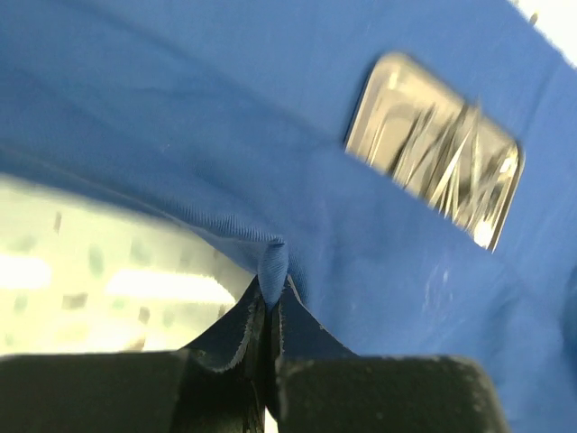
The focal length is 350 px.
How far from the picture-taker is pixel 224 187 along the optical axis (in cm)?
24.5

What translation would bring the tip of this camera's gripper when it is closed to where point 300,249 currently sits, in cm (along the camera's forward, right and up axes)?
(12.3, 1.3, 0.1)

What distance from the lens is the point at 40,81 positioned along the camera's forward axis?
0.198m

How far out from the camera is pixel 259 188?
0.256m

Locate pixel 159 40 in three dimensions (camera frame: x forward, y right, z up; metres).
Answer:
(0.222, -0.086, 0.114)

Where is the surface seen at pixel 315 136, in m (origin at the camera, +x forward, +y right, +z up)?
(0.282, 0.017, 0.066)

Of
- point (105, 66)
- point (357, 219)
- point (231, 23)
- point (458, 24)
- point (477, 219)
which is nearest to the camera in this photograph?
point (105, 66)

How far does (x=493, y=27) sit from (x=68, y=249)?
0.437 meters

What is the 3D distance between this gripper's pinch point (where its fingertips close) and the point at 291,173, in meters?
0.137

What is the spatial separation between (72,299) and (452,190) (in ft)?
1.144

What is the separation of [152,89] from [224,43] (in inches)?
2.34

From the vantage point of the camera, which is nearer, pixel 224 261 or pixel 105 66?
pixel 105 66

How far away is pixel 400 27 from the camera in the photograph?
0.307 metres

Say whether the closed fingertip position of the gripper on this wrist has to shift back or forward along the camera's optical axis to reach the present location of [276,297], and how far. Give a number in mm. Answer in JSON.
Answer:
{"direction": "back", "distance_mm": 37}

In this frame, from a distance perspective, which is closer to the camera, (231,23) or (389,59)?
(231,23)

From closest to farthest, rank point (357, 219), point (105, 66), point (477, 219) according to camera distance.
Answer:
point (105, 66)
point (357, 219)
point (477, 219)

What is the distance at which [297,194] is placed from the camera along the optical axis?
0.273 m

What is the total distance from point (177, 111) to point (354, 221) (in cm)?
16.4

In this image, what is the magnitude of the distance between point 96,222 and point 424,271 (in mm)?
289

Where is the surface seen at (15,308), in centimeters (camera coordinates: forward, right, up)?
(21.4, -17.1, -5.5)

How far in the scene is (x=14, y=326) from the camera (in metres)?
0.215

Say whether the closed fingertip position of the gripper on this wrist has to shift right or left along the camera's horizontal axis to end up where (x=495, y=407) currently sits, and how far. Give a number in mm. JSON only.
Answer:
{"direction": "right", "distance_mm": 26}

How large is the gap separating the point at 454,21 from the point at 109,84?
12.35 inches

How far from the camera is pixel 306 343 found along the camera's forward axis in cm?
7.8

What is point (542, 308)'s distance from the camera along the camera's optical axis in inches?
19.71

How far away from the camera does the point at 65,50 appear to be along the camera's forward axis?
0.660 feet
